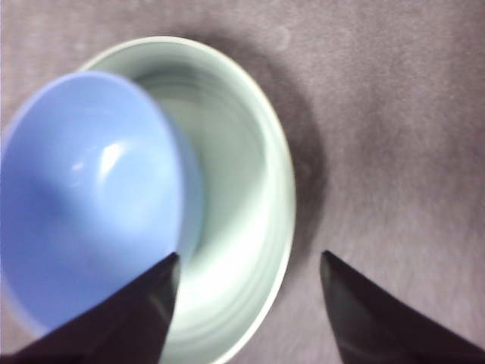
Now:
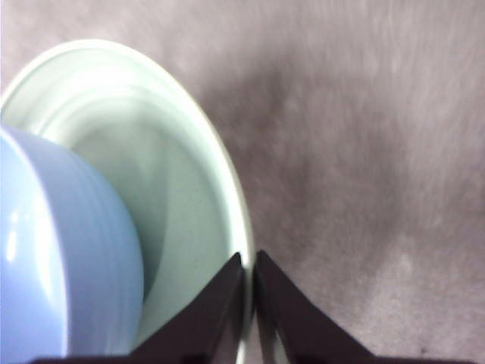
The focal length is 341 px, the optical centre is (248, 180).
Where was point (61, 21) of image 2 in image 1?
out of view
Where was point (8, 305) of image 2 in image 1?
out of view
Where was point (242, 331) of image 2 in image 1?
on the gripper
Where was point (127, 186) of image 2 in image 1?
out of view
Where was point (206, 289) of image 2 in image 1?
on the gripper
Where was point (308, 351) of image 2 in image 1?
on the gripper
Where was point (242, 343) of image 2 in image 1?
moved
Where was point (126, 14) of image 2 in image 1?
out of view
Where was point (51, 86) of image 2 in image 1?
out of view
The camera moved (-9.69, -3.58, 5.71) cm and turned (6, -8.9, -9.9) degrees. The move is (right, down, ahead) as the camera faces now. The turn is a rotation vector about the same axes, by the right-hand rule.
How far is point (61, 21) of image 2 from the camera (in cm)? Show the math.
Same point in image 1: out of view, so can't triangulate
Estimated depth ≈ 43.5 cm
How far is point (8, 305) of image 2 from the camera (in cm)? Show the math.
Same point in image 1: out of view, so can't triangulate
Estimated depth ≈ 17.3 cm
